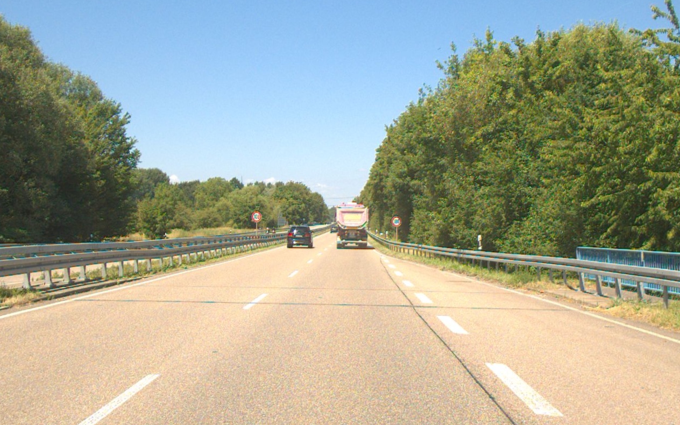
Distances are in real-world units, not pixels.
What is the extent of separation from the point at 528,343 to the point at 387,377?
3.96 metres

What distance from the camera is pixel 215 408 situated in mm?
7441

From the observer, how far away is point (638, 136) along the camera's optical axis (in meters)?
30.7

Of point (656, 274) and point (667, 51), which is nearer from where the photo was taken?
point (656, 274)

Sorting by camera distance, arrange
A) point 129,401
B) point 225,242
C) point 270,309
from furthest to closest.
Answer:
point 225,242 > point 270,309 > point 129,401

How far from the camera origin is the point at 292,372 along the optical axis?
9.49m

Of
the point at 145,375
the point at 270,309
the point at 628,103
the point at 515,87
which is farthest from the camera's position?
the point at 515,87

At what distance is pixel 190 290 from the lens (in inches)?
867

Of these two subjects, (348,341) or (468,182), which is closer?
(348,341)

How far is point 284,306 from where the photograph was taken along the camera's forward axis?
703 inches

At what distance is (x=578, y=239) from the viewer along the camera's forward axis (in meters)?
28.5

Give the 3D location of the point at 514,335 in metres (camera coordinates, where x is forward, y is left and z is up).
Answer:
(13.36, -2.70, -1.82)

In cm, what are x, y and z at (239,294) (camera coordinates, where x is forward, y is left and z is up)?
(2121, 246, -190)

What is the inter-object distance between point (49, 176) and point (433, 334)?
61072 millimetres

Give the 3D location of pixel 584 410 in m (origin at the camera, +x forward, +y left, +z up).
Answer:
(7.66, -2.17, -1.67)

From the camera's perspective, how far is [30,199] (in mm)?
63079

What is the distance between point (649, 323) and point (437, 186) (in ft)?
97.0

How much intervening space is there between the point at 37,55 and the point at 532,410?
57434 millimetres

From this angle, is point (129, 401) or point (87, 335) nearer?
point (129, 401)

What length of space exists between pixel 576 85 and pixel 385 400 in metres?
25.8

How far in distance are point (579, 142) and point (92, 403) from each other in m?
22.3

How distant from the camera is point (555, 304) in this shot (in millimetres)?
19665

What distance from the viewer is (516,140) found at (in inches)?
1452
